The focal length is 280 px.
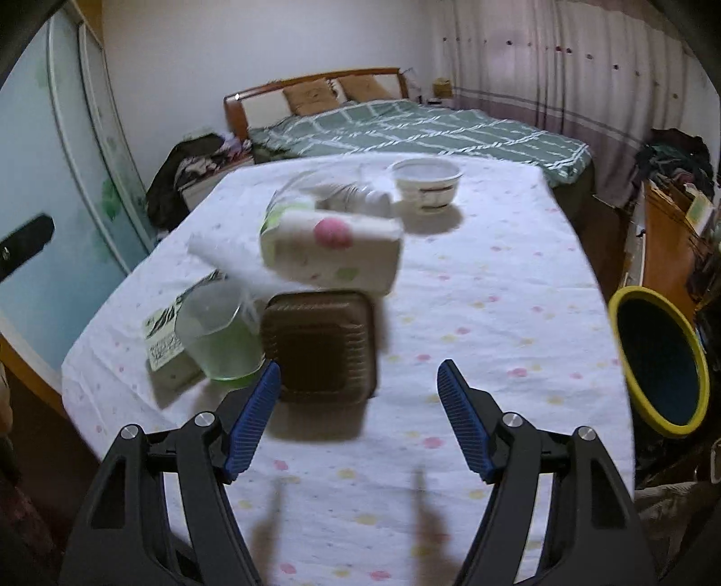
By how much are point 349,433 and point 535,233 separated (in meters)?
0.295

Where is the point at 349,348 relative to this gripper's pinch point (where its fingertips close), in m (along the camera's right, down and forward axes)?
(-0.006, -0.009, 0.014)

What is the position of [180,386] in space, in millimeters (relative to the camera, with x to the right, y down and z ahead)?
(-147, 76, 187)

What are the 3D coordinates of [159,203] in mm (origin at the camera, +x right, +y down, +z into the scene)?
(-1450, -669, 1563)

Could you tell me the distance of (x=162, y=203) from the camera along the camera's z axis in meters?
1.566

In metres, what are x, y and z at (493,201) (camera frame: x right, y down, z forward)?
(0.188, -0.130, 0.336)

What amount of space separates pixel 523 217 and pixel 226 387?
375 mm

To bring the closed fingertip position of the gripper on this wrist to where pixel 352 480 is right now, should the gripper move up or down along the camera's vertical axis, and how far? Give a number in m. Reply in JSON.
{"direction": "down", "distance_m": 0.070}

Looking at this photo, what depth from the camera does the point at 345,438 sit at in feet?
0.502

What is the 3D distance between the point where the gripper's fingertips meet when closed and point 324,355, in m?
0.024

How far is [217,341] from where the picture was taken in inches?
5.36

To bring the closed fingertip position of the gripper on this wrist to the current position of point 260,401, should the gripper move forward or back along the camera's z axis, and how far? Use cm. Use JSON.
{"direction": "back", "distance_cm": 3.9}

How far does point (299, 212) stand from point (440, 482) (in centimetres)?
19.7

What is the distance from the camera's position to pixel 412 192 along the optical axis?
30.4cm

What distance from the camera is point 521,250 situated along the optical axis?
0.257 metres

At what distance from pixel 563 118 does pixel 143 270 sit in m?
3.208

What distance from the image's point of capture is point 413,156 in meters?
0.436

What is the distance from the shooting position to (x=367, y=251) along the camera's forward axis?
0.181m

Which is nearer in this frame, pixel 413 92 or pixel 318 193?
pixel 318 193

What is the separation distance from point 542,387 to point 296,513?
17.6 cm

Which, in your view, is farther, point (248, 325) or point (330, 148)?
point (330, 148)

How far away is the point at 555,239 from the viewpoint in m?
0.264

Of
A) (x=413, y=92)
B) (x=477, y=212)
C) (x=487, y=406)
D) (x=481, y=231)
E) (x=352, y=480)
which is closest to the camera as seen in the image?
(x=487, y=406)

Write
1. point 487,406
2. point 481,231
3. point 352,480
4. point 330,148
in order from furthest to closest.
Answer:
point 330,148 > point 481,231 > point 352,480 > point 487,406

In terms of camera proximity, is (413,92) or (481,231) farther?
(413,92)

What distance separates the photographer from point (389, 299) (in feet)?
0.757

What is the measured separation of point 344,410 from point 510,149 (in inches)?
54.80
